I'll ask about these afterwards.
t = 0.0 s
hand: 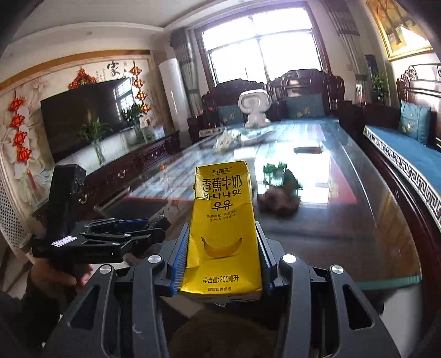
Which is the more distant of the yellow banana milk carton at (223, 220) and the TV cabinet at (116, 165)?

The TV cabinet.

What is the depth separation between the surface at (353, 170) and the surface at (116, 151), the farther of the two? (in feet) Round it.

5 feet.

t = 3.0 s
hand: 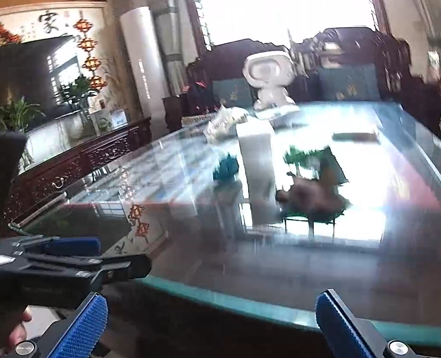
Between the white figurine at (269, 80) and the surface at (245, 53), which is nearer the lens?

The white figurine at (269, 80).

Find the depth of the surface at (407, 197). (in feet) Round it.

1 foot.

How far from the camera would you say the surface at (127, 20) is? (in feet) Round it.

8 feet.

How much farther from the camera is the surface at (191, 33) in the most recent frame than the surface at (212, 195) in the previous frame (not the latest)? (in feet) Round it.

8 feet.

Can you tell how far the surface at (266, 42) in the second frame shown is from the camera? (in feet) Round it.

8 feet.

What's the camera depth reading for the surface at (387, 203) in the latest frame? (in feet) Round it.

1 foot.

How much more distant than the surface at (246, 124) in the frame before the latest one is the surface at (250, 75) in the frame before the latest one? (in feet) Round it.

3 feet.

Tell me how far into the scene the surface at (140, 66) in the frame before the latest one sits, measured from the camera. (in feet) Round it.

7 feet.

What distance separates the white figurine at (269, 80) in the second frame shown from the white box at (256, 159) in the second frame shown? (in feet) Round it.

3 feet.

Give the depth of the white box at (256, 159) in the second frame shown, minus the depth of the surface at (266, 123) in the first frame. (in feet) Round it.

-3 feet.

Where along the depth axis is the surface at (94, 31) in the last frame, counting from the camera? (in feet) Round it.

8 feet.

